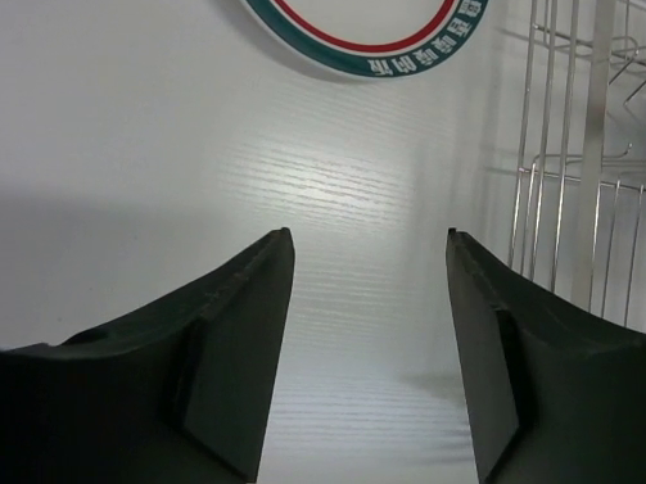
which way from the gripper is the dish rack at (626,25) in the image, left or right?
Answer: right
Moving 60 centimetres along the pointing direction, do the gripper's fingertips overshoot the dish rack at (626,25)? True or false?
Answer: true
